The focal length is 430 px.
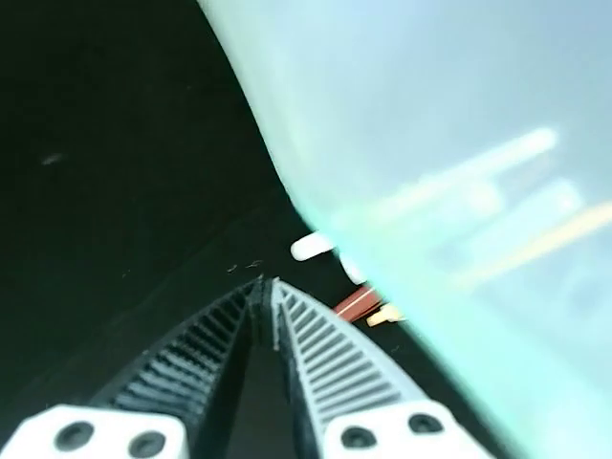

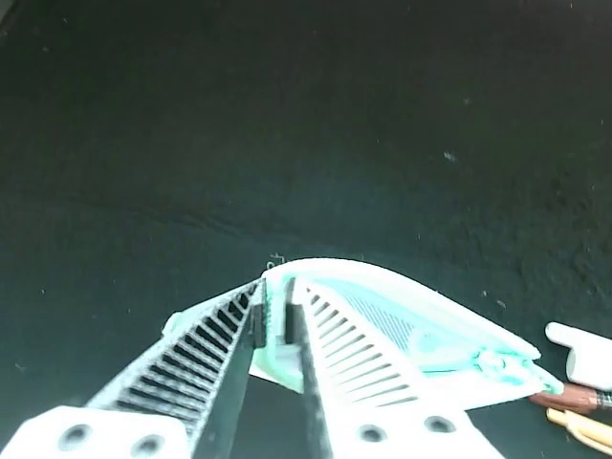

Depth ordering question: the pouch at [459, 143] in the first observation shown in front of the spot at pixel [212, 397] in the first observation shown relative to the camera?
No
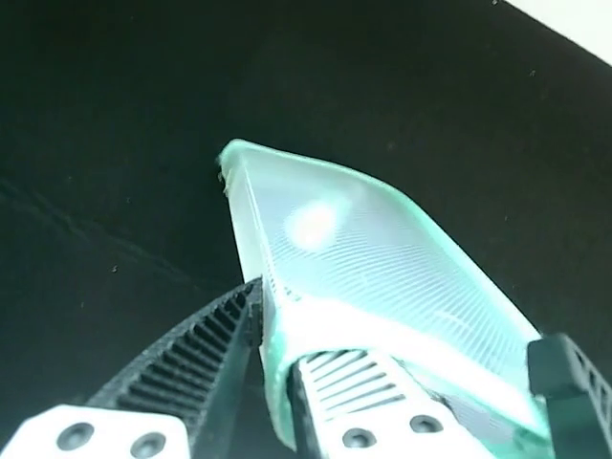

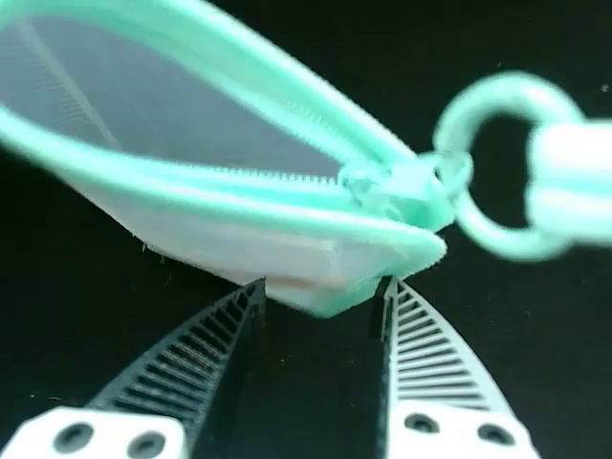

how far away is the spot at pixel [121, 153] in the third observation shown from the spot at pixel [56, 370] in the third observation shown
0.131 m
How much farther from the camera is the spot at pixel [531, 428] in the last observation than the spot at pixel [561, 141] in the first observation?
0.120 m
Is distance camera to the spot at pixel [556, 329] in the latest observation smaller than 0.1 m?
No
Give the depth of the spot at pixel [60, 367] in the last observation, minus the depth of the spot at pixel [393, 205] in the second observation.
-0.051 m
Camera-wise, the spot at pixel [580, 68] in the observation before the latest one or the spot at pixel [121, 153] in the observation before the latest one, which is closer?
The spot at pixel [121, 153] in the observation before the latest one
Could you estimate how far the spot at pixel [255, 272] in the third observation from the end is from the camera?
0.298 m
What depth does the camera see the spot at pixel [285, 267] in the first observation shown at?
0.229 m
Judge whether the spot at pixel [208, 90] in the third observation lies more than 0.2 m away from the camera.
Yes
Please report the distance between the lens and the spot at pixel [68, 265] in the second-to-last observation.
0.254 m
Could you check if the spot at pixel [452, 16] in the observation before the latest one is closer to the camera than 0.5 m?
Yes
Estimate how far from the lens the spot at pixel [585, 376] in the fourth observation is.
0.340 m
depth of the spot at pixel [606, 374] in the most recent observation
0.345 m
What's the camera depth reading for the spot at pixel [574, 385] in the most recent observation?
0.337 m
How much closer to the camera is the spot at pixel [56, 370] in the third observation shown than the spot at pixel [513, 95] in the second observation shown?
0.046 m
